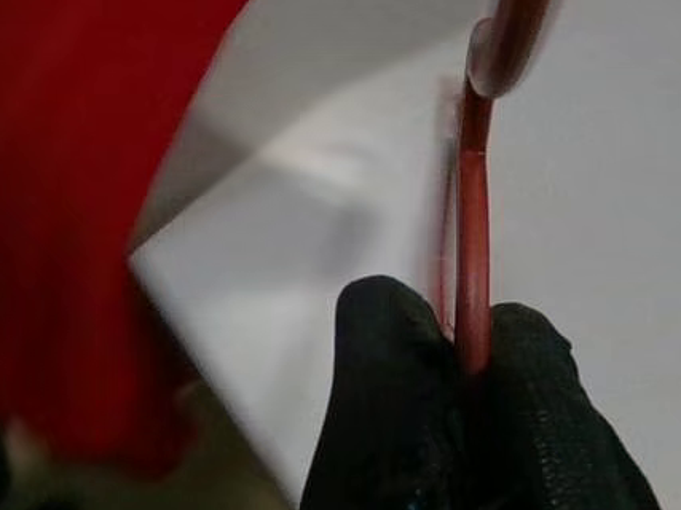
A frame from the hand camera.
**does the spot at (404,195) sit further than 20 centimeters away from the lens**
yes

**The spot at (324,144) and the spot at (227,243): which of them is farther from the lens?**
the spot at (324,144)

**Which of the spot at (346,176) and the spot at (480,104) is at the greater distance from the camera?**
the spot at (346,176)

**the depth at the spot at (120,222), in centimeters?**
~27.2 centimeters

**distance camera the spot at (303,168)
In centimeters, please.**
~30.0 centimeters

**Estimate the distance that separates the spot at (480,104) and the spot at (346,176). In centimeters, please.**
~21.5 centimeters

